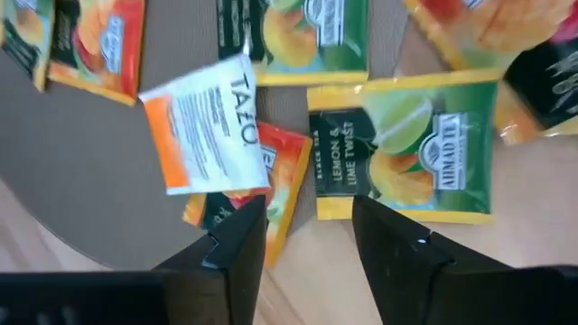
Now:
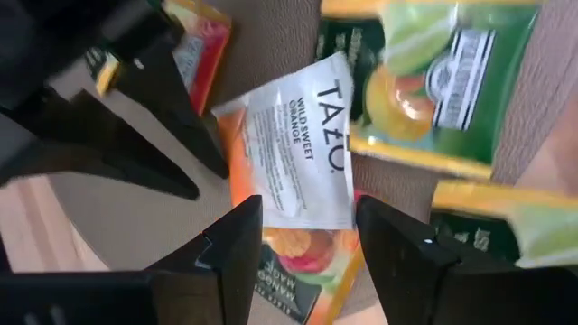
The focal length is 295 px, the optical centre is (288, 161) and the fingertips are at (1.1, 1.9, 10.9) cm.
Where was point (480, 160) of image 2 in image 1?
[354, 68]
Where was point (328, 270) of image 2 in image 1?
[271, 205]
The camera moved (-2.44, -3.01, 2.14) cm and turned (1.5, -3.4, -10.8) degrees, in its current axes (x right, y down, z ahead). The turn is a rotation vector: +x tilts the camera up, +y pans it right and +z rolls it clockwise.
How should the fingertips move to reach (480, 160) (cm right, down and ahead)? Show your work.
Same point in image 1: (354, 68)
Lens distortion: small
Without the rotation = (354, 68) rotated by (-1.5, 3.4, 10.8) degrees = (388, 91)
Shift in x = 388 - 480 = -92 px
Pixels from centre = 388 - 288 = 100 px
Depth = (focal length * move right - pixels from centre * move ahead) / shift = (295 * (-2.44) - 100 * 2.14) / (-92) = (-719.8 - 214) / (-92) = -933.8 / (-92) = 10.2 cm
Right of the camera = (x - centre x) * depth / focal length = (480 - 288) * 10.2 / 295 = 6.6 cm
Down from the camera = (y - centre y) * depth / focal length = (160 - 161) * 10.2 / 295 = 0.0 cm
Offset = (right, down, depth) - fingertips = (6.6, 0.0, 10.2) - (1.1, 1.9, 10.9) = (5.5, -1.9, -0.7) cm
Between the fingers? no
